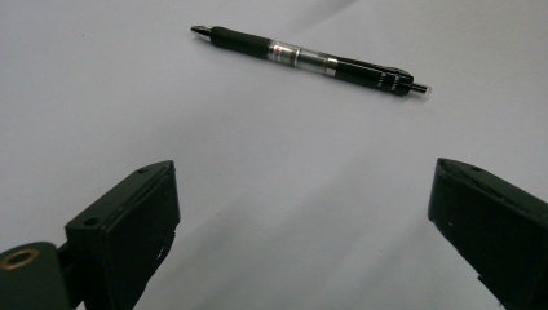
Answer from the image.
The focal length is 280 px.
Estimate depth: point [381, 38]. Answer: That's 0.189 m.
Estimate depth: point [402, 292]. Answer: That's 0.111 m.
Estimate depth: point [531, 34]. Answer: That's 0.192 m.
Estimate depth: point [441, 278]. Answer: That's 0.113 m.
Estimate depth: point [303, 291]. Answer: That's 0.111 m.
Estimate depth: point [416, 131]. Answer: That's 0.150 m.
